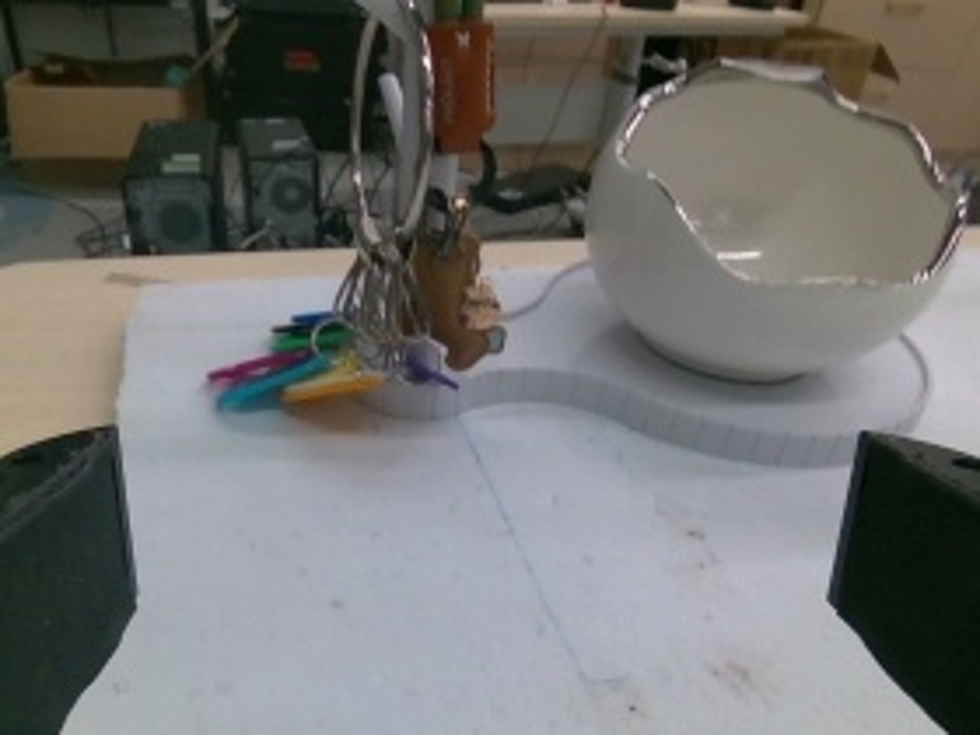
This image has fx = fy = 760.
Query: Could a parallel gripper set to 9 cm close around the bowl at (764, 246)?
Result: nope
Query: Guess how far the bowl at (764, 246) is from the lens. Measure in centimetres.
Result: 34.5
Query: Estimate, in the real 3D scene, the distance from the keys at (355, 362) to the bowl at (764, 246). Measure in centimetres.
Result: 19.9
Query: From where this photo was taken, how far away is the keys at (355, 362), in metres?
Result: 0.291
